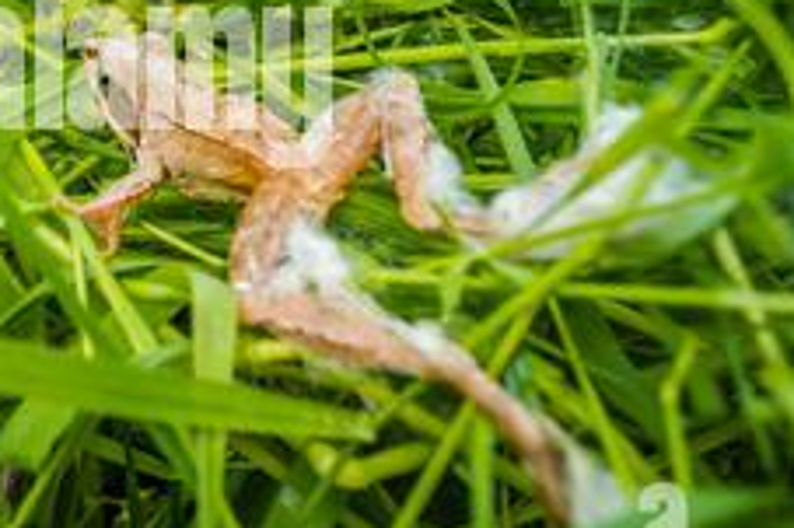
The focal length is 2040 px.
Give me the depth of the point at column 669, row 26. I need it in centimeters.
around 39.4 cm

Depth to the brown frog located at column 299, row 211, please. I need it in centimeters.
around 38.1 cm

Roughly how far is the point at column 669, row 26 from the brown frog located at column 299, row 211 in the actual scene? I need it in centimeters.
around 8.2 cm

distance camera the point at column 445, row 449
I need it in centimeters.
around 34.4 cm

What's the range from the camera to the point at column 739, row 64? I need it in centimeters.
around 37.5 cm

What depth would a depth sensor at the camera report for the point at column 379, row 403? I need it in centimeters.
around 35.4 cm

